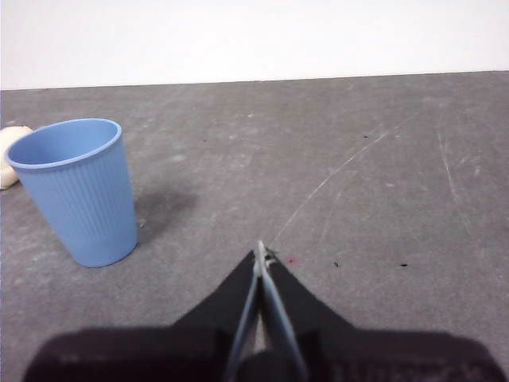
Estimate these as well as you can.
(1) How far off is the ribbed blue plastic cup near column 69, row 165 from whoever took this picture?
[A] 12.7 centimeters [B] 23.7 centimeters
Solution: [B] 23.7 centimeters
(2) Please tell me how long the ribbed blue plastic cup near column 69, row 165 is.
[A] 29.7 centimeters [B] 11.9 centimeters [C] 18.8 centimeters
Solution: [B] 11.9 centimeters
